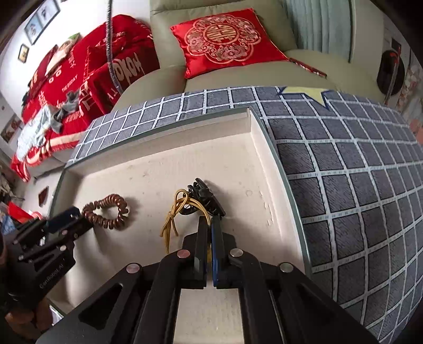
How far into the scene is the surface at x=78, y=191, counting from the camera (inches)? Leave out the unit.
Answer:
7.8
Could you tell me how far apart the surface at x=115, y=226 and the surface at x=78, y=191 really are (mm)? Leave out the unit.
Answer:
130
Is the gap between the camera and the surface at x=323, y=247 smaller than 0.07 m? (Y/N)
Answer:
N
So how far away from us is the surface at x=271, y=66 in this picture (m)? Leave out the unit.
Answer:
0.425
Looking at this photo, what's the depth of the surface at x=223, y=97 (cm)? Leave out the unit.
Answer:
22.6
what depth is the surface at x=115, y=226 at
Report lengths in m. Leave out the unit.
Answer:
0.139
